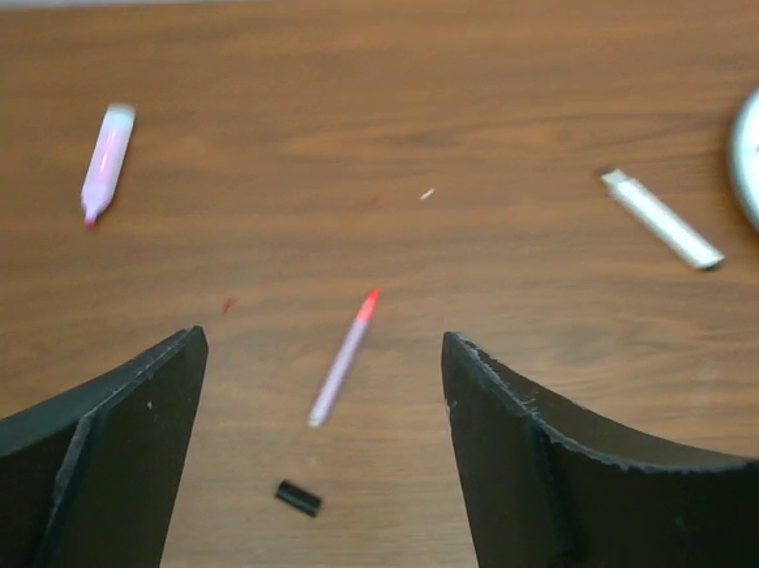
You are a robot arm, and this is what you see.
Q: Suppose the thick pale pink marker near (116, 125) leans over sideways onto the small black cap near (296, 497). Which side of the thick pale pink marker near (116, 125) should be propped, left or right, camera's view?
A: right
Q: If the thick pale pink marker near (116, 125) were nudged slightly to the right in the image, would the gap between it and the small black cap near (296, 497) in the photo shrink?
A: yes
